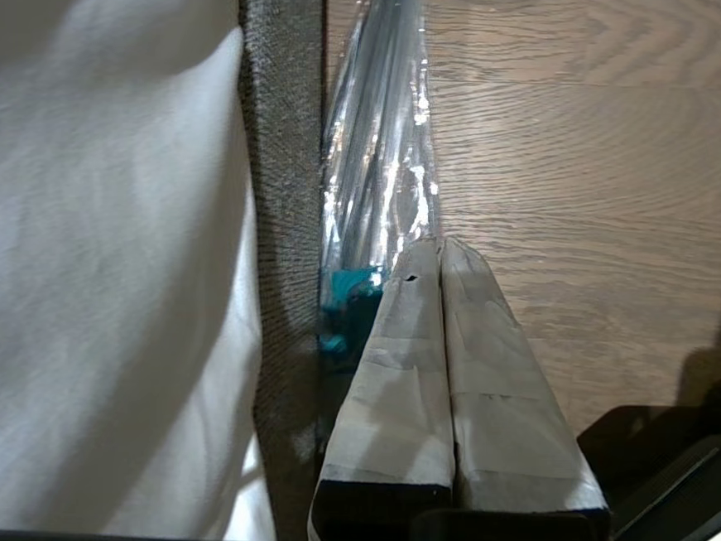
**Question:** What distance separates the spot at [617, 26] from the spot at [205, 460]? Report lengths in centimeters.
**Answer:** 56.7

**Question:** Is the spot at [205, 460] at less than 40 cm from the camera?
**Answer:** yes

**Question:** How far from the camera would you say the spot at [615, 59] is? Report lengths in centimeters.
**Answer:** 54.1

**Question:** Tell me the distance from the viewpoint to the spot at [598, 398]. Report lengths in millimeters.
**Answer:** 564

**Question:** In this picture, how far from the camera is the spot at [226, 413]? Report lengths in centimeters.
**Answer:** 21.2

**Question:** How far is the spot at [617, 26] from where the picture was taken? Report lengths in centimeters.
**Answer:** 53.9

